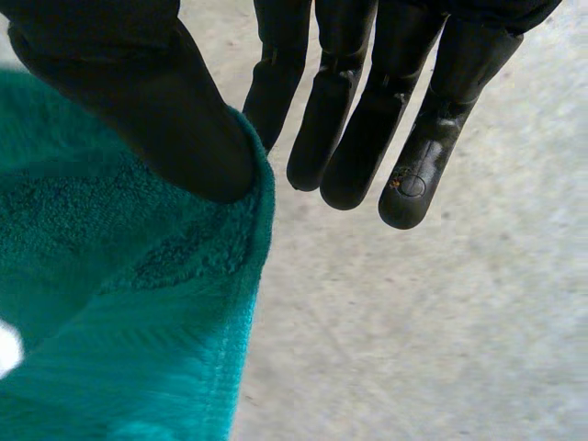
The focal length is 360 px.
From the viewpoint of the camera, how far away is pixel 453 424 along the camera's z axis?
2.038 ft

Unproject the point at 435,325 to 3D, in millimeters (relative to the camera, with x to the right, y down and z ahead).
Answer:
(253, 190, 632)

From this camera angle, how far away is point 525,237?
2.037 ft

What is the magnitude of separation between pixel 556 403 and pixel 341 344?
0.369m

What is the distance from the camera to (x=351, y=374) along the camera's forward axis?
0.644m

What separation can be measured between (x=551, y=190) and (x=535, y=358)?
0.289 m

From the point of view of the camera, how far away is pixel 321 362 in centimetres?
65.1

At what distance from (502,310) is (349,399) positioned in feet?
1.012

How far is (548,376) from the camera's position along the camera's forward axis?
1.991 ft

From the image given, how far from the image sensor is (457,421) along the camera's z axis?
2.037 ft

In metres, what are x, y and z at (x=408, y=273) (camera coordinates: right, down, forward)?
(0.208, 0.099, 0.641)

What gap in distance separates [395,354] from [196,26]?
0.718 meters

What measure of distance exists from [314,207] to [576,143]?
0.463 meters

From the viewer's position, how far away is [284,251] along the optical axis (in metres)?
0.665

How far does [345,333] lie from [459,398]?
22.2cm

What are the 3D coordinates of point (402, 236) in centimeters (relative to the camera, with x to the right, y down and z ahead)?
(20.0, 3.4, 64.5)

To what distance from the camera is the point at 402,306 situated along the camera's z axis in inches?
25.19

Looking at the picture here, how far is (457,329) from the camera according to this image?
627mm
